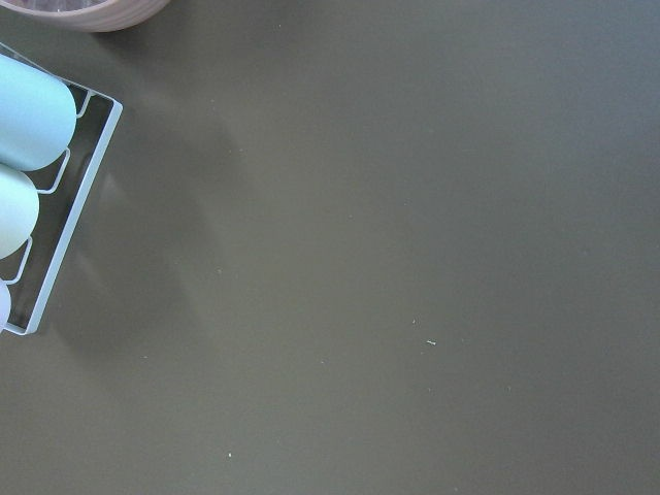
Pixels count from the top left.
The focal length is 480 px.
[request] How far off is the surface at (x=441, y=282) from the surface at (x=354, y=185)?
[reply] 11.5 centimetres
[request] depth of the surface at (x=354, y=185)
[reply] 42.6 centimetres
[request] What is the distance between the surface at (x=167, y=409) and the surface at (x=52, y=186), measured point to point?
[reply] 22.6 centimetres
